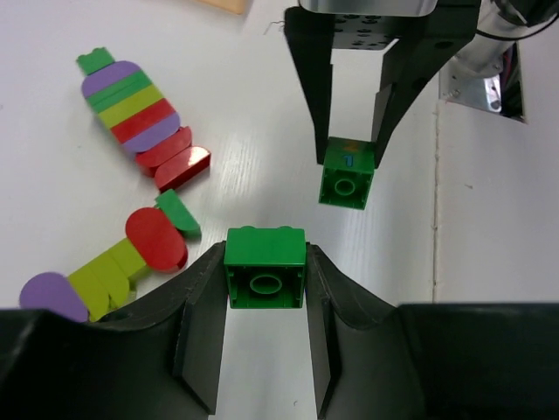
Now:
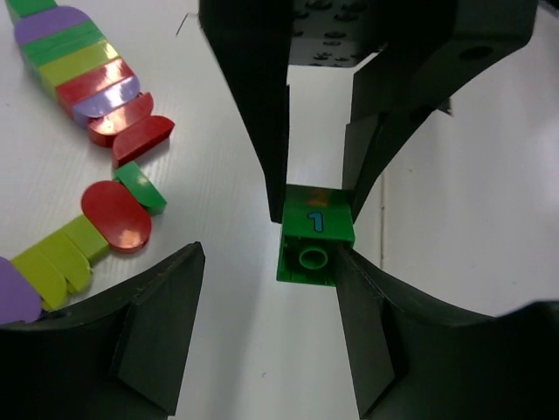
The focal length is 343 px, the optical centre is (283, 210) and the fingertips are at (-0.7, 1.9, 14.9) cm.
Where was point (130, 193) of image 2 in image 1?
[167, 218]
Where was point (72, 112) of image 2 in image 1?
[124, 149]
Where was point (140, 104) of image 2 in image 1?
[180, 137]
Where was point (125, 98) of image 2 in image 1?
[167, 133]
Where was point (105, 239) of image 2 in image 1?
[143, 260]
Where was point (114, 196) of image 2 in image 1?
[153, 221]
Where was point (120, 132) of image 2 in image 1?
[162, 163]
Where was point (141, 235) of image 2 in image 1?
[175, 257]
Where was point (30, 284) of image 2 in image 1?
[80, 299]
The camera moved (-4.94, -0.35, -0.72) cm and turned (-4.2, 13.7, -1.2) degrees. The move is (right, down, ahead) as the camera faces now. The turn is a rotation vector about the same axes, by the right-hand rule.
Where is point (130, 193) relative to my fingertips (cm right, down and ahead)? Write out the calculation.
Match in image 1: (167, 218)
Lens distortion: small
Without the rotation = (167, 218) rotated by (4.2, -13.7, 1.2) degrees = (65, 188)
Shift in x = 65 - 130 = -65 px
Pixels from centre = 65 - 283 = -218 px
Depth = (focal length · move right - pixels from centre · move ahead) / shift = (343 · (-4.94) - (-218) · (-0.72)) / (-65) = (-1694.42 - 156.96) / (-65) = -1851.38 / (-65) = 28.5 cm
Right of the camera = (x - centre x) · depth / focal length = (130 - 283) · 28.5 / 343 = -12.7 cm
Down from the camera = (y - centre y) · depth / focal length = (193 - 210) · 28.5 / 343 = -1.4 cm
From the fingertips = (right, down, depth) - fingertips = (-12.7, -1.4, 28.5) - (-0.7, 1.9, 14.9) = (-12.0, -3.3, 13.6) cm
Would closing now pinch that exact spot? no
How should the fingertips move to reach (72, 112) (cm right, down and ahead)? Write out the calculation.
Match in image 1: (124, 149)
Lens distortion: small
Without the rotation = (124, 149) rotated by (4.2, -13.7, 1.2) degrees = (7, 105)
Shift in x = 7 - 72 = -65 px
Pixels from centre = 7 - 283 = -276 px
Depth = (focal length · move right - pixels from centre · move ahead) / shift = (343 · (-4.94) - (-276) · (-0.72)) / (-65) = (-1694.42 - 198.72) / (-65) = -1893.14 / (-65) = 29.1 cm
Right of the camera ≈ -18.1 cm
Down from the camera ≈ -8.4 cm
From the fingertips = (right, down, depth) - fingertips = (-18.1, -8.4, 29.1) - (-0.7, 1.9, 14.9) = (-17.4, -10.3, 14.2) cm
Would closing now pinch that exact spot? no
